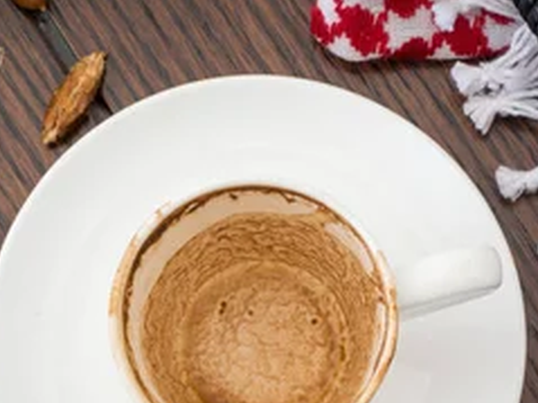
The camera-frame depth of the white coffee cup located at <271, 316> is 12.1 inches.
